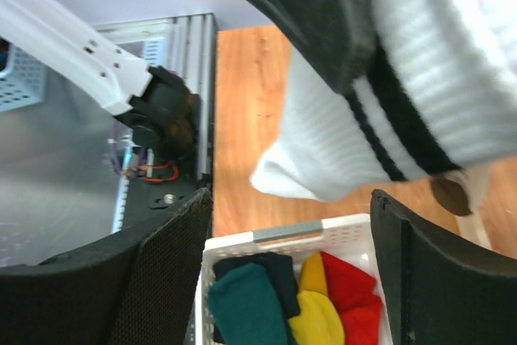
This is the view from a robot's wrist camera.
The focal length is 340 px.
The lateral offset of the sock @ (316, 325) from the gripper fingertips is 18 mm to the right.
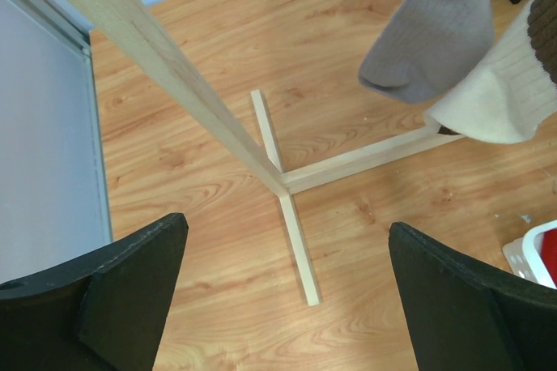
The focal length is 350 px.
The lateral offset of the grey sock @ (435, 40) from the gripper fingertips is 94 mm to the right.
